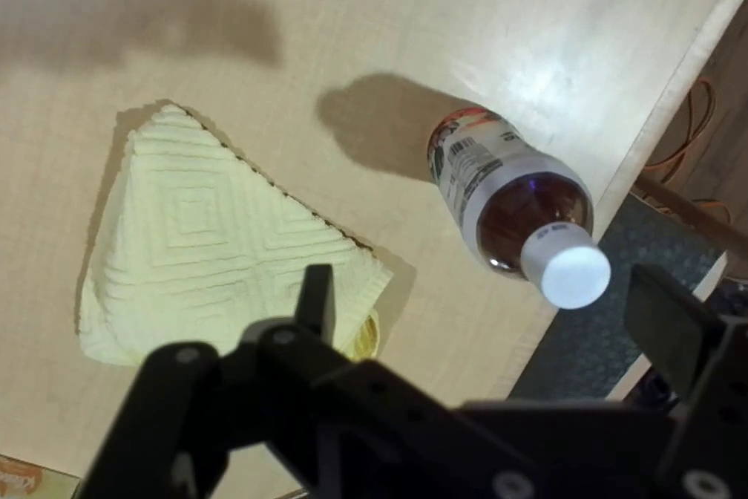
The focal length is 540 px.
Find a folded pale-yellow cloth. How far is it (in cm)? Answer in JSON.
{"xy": [199, 254], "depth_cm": 37.4}
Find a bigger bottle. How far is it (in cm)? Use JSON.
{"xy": [519, 205], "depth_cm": 25.9}
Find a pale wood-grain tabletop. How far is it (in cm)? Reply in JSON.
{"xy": [1, 365], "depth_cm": 46.4}
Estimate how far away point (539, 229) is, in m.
0.248
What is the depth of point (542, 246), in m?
0.237
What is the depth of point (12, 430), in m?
0.492
